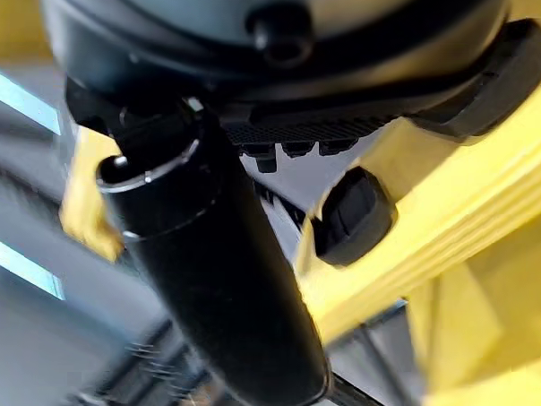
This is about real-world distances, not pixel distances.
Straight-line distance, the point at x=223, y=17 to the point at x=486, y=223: 30.6 cm.
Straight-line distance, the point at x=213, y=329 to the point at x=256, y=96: 5.7 cm.
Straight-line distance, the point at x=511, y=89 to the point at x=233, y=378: 31.2 cm.
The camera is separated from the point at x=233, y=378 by 7.8 cm.
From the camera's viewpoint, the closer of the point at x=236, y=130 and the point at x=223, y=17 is the point at x=223, y=17.
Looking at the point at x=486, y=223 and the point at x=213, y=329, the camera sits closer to the point at x=213, y=329.
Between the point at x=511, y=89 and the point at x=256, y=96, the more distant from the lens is the point at x=511, y=89.
